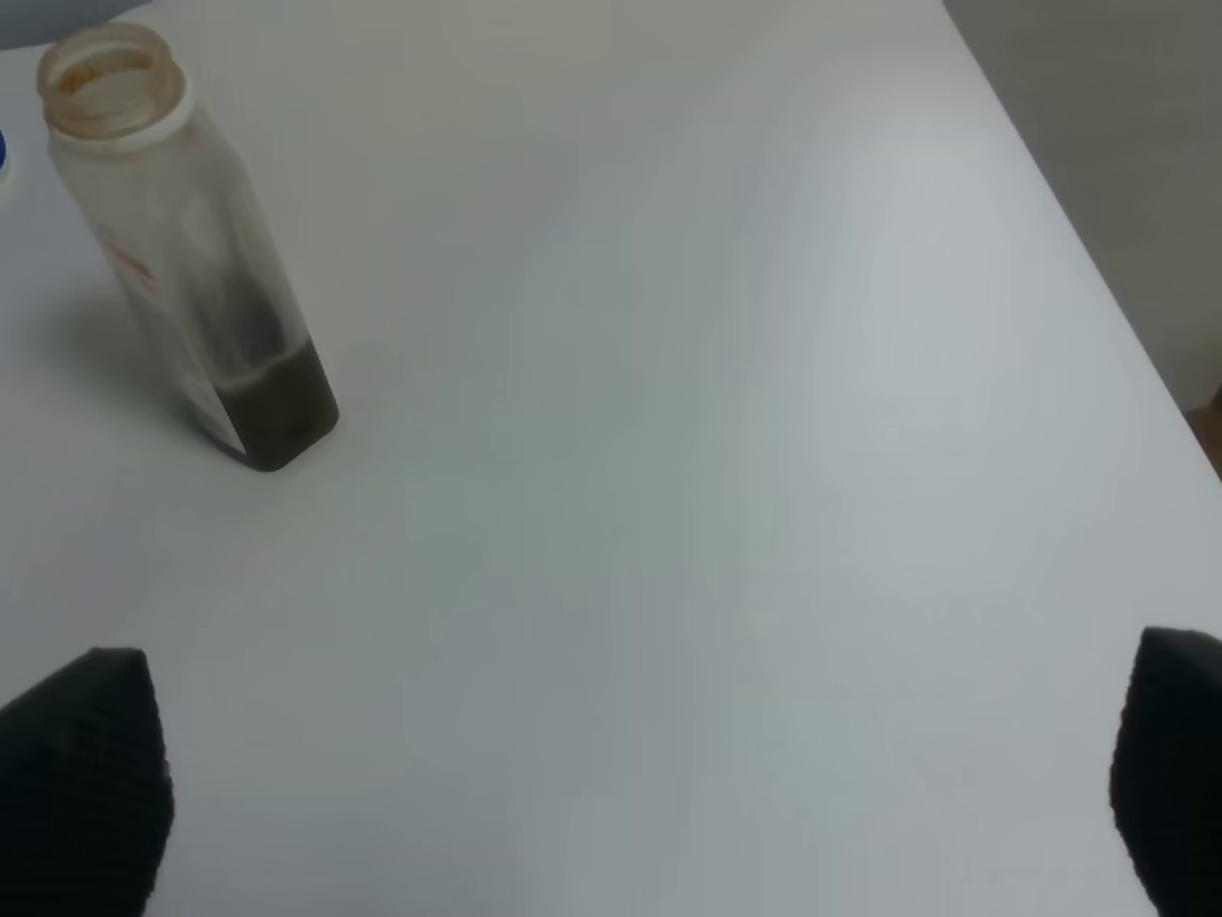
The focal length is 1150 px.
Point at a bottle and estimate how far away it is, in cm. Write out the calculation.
Location: (191, 258)
Endpoints: (119, 281), (261, 205)
Span in pixels = sqrt((261 - 119)^2 + (281 - 205)^2) = 161 px
Real span: about 5.1 cm
Distance from the camera = focal length * real span / span in pixels = 1150 * 5.1 / 161 = 36.4 cm
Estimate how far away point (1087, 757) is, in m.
0.349
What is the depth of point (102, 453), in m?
0.437
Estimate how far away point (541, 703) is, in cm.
36.7
